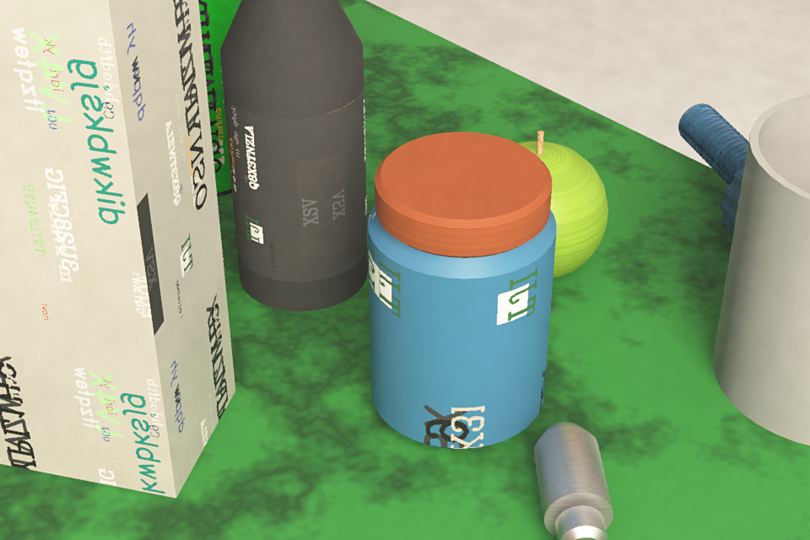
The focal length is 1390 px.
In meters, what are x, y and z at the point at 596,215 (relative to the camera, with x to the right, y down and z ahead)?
(0.077, -0.022, 0.560)

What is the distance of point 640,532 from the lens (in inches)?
18.44

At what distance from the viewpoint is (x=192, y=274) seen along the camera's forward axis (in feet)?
1.52

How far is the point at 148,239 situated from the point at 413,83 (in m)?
0.33

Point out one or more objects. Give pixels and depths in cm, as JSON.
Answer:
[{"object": "plug", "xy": [572, 483], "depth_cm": 45.5}]

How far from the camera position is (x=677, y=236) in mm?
612

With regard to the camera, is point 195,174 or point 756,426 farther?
point 756,426

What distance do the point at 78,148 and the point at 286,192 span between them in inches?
5.54

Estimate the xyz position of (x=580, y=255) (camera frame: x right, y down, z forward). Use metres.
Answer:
(0.071, -0.006, 0.563)

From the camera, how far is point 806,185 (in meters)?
0.53

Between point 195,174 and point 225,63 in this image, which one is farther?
point 225,63

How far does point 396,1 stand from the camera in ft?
8.48

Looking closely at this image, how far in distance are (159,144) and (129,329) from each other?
0.06 m

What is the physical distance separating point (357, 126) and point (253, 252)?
69 millimetres

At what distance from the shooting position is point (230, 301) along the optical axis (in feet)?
1.88

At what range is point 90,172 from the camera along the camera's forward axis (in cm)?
40.7

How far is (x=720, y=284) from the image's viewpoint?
583 mm

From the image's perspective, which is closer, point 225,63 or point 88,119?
point 88,119
